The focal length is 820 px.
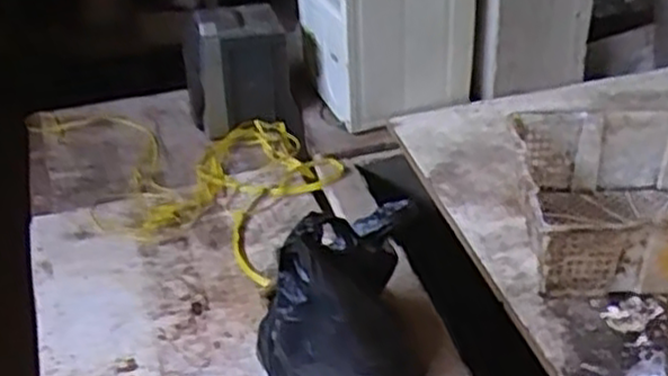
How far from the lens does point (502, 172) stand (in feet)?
5.16

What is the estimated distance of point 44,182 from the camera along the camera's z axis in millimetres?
1592

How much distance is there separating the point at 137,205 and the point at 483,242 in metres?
0.66

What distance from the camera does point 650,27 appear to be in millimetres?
2134

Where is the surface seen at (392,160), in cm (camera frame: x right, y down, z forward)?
(12.0, -5.6, 168.4)

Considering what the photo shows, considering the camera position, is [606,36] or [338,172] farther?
[606,36]

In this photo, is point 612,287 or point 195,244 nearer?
point 612,287

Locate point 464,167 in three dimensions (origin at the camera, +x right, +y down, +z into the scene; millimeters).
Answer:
(259, -41, 1623)

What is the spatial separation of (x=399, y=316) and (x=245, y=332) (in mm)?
246

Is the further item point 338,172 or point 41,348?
point 338,172

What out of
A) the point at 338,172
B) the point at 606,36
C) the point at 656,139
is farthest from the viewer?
the point at 606,36

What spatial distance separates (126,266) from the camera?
1.42 metres

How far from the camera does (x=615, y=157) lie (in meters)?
1.50

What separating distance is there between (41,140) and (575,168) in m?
1.11

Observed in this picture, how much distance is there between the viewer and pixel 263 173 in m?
1.64

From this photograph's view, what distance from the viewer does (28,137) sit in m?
1.78

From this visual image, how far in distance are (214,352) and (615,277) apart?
639 mm

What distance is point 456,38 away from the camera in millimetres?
1707

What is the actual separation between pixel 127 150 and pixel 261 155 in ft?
0.93

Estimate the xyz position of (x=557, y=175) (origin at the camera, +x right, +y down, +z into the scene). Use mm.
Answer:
(419, -24, 1532)

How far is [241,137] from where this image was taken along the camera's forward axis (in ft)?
5.76

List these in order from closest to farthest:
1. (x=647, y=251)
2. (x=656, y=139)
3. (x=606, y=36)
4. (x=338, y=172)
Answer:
(x=647, y=251)
(x=656, y=139)
(x=338, y=172)
(x=606, y=36)

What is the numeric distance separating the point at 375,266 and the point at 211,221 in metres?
0.43
